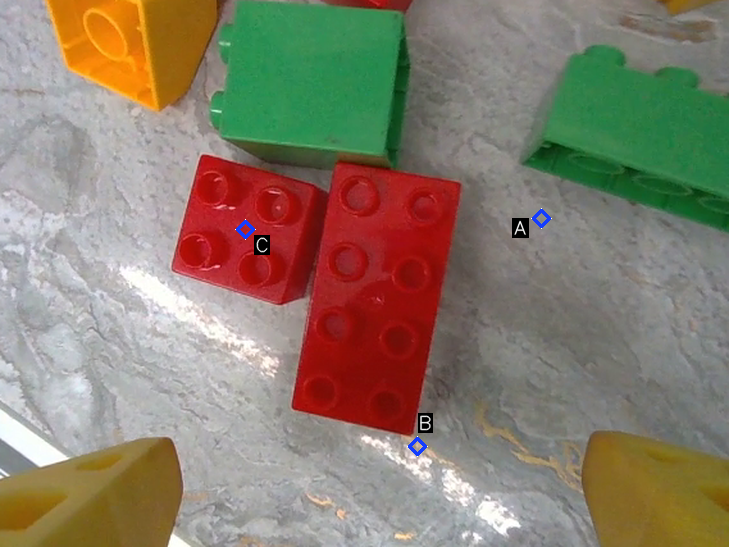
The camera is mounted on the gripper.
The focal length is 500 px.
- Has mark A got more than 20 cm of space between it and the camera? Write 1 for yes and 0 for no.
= 0
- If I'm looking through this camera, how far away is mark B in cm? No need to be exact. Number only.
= 14
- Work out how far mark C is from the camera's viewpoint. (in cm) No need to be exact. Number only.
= 13
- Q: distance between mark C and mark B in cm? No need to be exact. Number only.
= 8
